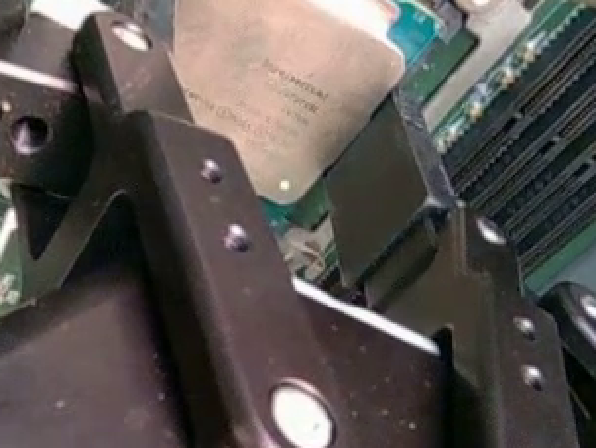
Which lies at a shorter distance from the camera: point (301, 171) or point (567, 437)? point (567, 437)
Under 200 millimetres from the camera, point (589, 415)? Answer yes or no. Yes
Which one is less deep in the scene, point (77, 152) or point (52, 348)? point (52, 348)
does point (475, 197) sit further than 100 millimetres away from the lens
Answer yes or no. Yes
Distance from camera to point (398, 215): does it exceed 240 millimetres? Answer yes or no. No
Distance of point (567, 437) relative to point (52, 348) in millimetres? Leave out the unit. 54
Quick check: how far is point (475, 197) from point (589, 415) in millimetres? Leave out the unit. 72
